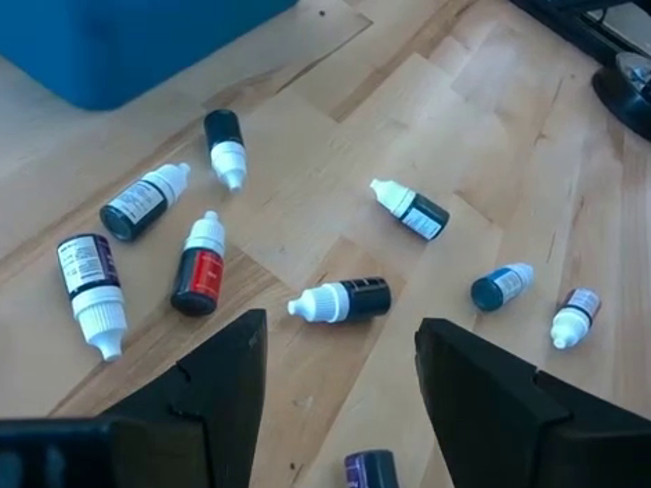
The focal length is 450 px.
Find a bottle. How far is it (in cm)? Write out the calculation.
Pixel: (137, 208)
Edges: (136, 182), (161, 215)
Span in the image = √((161 − 136)² + (215 − 182)²) = 41 px
Real span ≈ 1.8 cm
Distance from the camera = focal length × real span ÷ span in the image = 450 × 1.8 ÷ 41 = 19.8 cm
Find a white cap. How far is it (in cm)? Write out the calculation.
Pixel: (321, 306)
Edges: (288, 303), (348, 303)
Span in the image = 348 − 288 = 60 px
Real span ≈ 2.8 cm
Distance from the camera = focal length × real span ÷ span in the image = 450 × 2.8 ÷ 60 = 21.0 cm
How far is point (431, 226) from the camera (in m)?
0.26
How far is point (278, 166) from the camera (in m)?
0.27
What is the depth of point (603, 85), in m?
0.55
